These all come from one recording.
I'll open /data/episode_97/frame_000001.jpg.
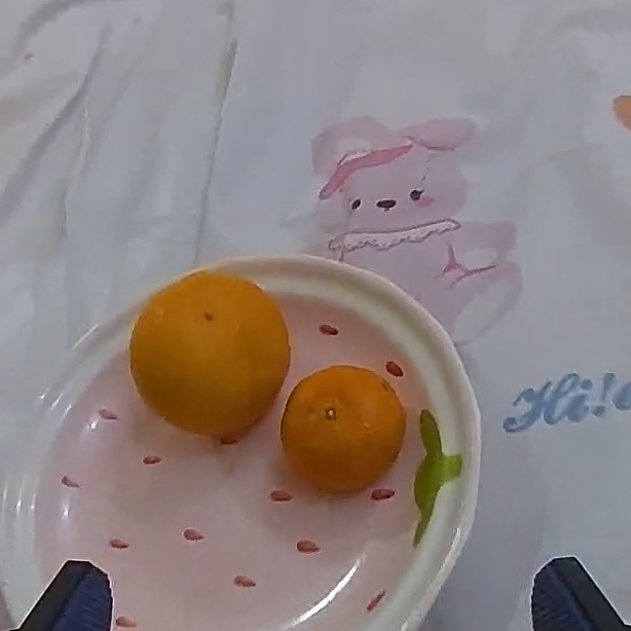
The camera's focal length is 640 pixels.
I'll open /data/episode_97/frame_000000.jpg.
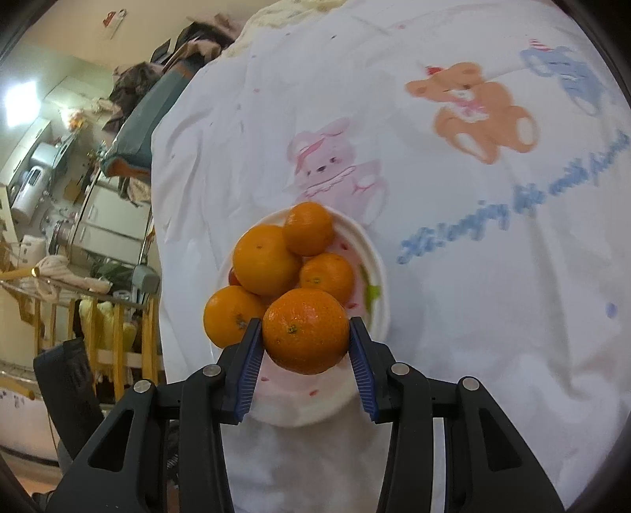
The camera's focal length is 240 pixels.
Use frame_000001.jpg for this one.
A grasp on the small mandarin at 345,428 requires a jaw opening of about 1.7 inches.
